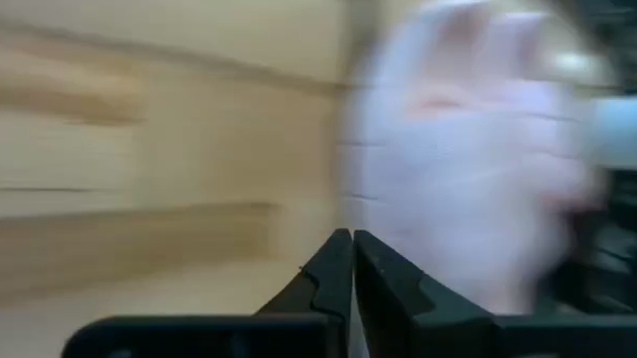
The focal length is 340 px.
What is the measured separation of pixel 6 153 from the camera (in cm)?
9.6

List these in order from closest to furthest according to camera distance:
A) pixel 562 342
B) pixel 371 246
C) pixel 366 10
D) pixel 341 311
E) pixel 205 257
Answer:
pixel 562 342 → pixel 341 311 → pixel 371 246 → pixel 205 257 → pixel 366 10

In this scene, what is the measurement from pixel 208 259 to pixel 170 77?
68 mm

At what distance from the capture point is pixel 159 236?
0.120 meters

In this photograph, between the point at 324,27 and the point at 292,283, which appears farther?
the point at 324,27

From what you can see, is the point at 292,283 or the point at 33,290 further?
the point at 33,290

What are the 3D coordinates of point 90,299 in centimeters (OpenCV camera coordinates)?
(-7.2, 3.8, 10.8)

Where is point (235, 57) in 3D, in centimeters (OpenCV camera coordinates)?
(-3.3, -4.8, 13.6)

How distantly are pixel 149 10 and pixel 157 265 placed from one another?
88 millimetres

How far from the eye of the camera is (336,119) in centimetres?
17.1

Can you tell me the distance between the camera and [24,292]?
0.323 feet

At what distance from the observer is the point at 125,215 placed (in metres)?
0.114

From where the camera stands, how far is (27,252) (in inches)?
3.89

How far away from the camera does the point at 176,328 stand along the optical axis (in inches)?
1.34

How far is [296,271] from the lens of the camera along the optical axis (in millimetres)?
160

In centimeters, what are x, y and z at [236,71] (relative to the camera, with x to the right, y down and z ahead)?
(-3.3, -4.2, 13.7)

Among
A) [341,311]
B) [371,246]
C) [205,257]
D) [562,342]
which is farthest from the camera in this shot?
[205,257]

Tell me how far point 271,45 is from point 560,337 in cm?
14.1

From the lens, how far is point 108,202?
0.111m

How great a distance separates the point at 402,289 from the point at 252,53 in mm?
113
